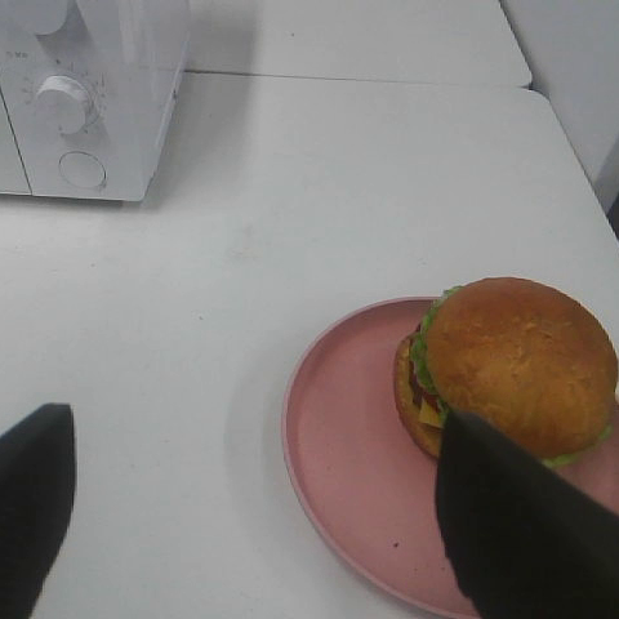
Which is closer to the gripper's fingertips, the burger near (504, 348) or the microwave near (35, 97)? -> The burger.
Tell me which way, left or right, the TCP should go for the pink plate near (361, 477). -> Right.
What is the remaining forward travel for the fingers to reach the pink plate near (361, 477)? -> ~0.209 m.
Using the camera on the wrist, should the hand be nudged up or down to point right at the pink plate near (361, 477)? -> Down.
